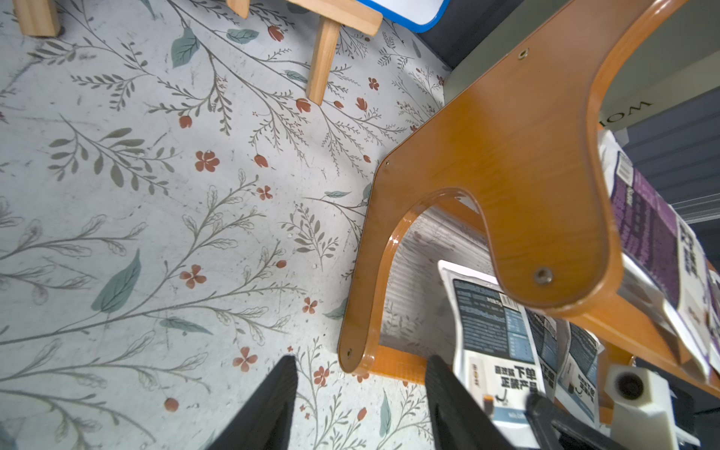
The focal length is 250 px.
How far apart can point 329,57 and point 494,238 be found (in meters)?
0.20

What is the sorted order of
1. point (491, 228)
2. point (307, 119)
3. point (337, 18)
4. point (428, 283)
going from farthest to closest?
point (428, 283) > point (307, 119) > point (337, 18) > point (491, 228)

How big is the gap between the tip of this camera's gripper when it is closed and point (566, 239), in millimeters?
93

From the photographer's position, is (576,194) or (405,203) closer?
(576,194)

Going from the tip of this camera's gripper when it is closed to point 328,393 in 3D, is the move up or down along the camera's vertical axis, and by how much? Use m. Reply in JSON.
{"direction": "down", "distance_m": 0.072}

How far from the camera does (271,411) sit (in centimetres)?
7.0

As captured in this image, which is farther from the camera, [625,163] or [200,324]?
[625,163]

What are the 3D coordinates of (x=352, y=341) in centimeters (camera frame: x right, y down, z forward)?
(-0.5, 8.3, 19.1)

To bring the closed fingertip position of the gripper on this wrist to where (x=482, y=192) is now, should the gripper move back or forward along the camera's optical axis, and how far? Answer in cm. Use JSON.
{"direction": "forward", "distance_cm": 4.4}

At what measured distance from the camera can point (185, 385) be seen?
0.501ft

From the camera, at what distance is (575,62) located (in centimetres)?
12.4

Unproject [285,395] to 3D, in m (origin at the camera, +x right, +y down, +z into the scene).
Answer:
(-0.024, 0.052, 0.082)

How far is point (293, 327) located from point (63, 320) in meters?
0.12

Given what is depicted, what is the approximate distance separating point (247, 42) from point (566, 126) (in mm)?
256

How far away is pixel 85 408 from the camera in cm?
13.0

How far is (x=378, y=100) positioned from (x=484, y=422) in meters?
0.31

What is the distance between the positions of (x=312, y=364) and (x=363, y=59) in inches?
12.43

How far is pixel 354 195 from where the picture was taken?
0.25m

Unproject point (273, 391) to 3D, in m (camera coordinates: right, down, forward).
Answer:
(-0.025, 0.046, 0.074)

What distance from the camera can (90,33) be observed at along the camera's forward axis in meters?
0.17

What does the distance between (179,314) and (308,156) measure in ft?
0.50

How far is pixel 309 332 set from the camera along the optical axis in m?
0.20

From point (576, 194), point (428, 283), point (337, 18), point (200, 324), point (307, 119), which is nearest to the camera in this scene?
point (576, 194)

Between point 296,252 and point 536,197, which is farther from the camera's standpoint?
point 296,252

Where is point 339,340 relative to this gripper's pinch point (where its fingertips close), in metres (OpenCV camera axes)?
(-0.016, 0.038, 0.111)

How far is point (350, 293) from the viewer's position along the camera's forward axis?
219mm

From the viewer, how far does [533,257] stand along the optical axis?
107 mm
